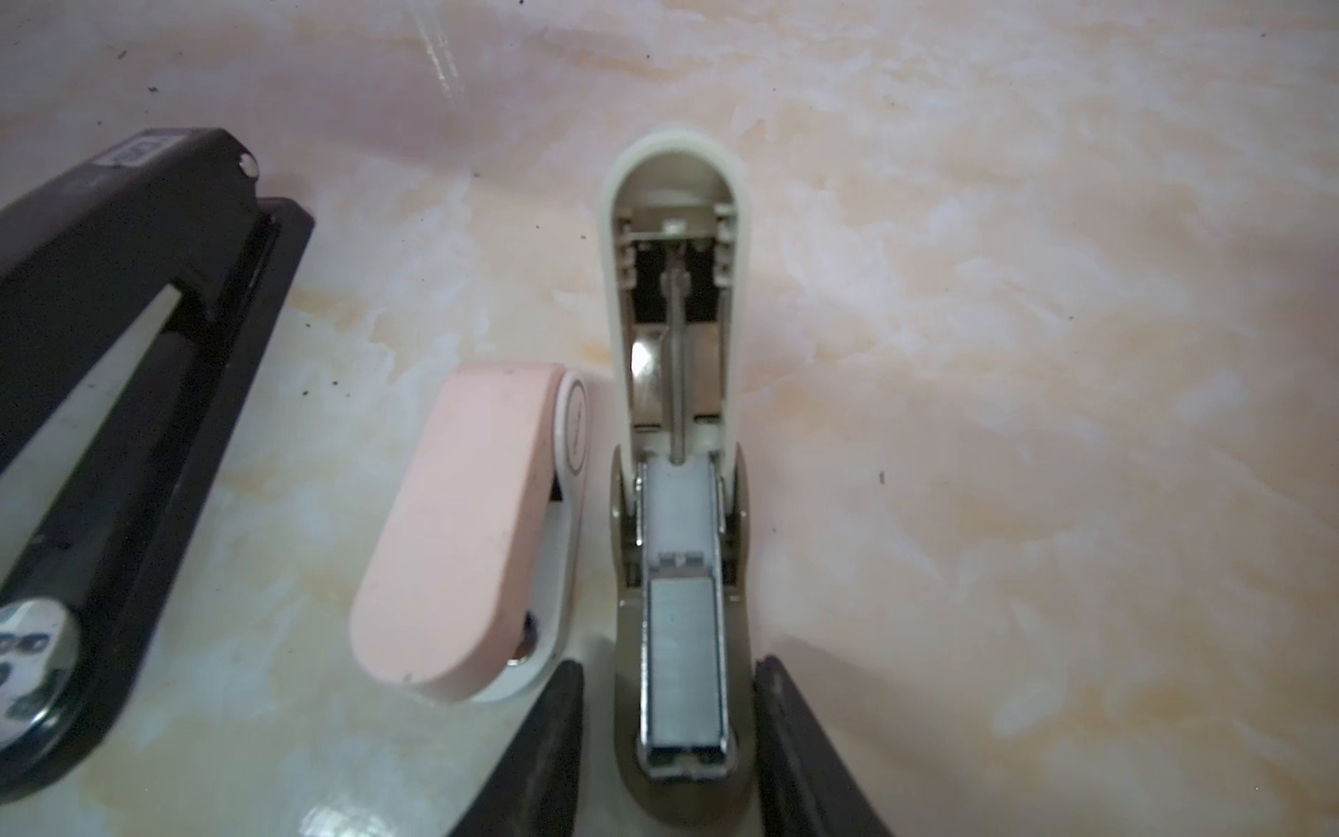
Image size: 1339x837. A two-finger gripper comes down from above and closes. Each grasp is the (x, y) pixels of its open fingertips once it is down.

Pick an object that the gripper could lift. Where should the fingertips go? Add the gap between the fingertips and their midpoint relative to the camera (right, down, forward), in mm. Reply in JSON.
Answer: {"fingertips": [[390, 425], [662, 644]], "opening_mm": 82, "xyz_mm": [-35, 22, 105]}

